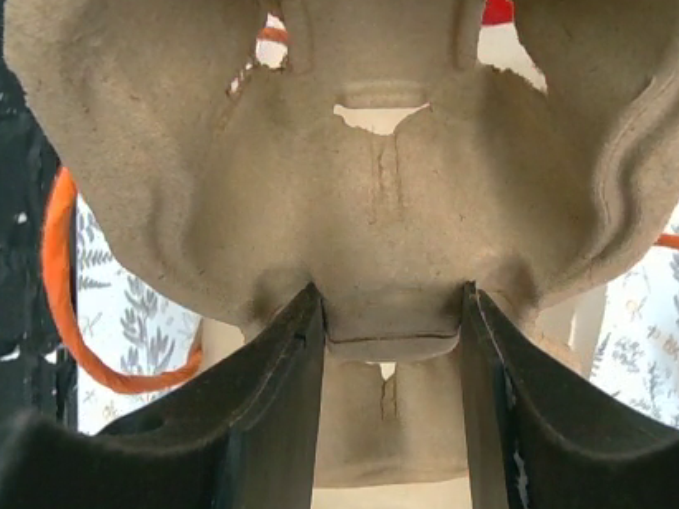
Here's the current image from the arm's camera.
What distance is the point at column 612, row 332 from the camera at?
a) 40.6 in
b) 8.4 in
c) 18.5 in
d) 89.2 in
c)
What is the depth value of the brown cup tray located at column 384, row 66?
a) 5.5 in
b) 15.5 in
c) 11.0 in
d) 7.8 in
a)
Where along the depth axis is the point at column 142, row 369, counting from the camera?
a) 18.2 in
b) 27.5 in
a)
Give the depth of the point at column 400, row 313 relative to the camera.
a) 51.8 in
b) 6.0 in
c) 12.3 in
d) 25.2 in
b)
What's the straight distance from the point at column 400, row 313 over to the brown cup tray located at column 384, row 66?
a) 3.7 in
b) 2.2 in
b)
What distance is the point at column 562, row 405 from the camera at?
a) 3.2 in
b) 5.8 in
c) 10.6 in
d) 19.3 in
a)
